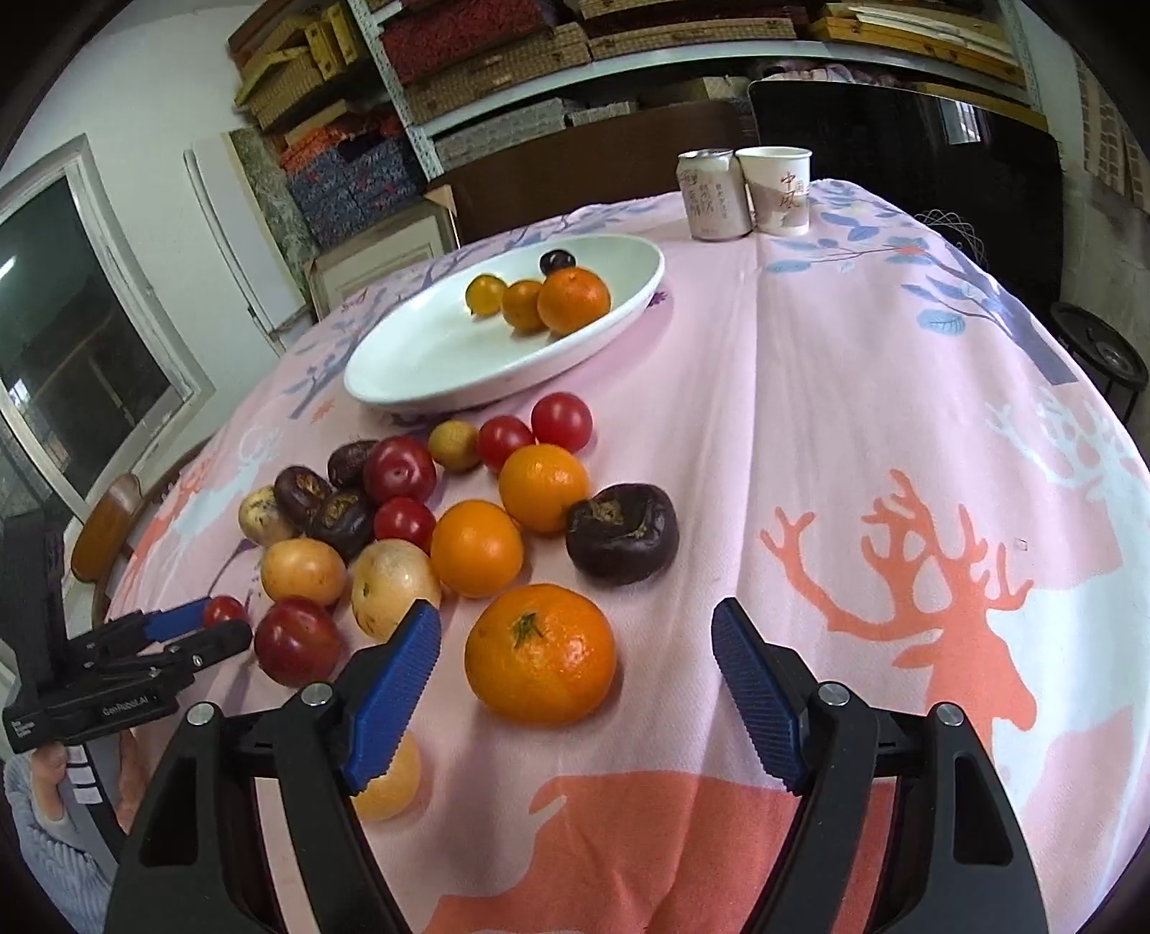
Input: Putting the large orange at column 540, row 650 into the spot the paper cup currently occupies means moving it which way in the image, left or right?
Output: right
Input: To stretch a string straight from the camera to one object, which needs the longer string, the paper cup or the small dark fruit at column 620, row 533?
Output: the paper cup
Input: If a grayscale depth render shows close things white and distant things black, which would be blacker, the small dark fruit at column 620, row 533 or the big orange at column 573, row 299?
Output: the big orange
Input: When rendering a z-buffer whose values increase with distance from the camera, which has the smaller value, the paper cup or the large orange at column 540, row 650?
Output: the large orange
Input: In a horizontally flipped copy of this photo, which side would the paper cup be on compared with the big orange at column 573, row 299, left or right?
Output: left
